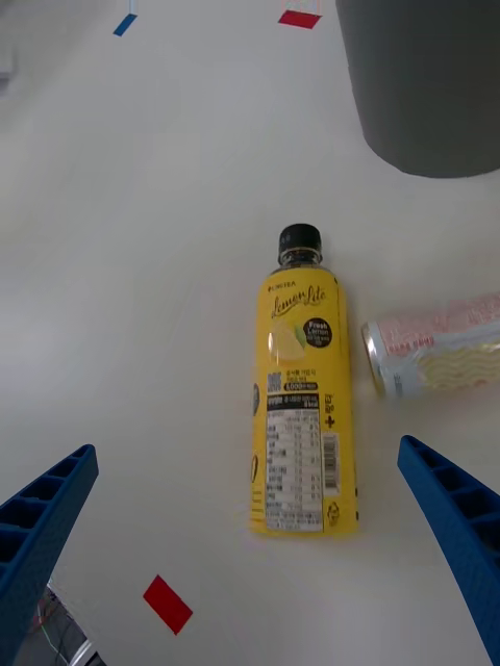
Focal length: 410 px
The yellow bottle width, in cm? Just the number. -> 5.7
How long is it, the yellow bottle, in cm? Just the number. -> 20.1
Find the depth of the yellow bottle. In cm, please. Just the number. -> 22.4
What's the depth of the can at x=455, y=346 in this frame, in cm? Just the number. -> 22.8
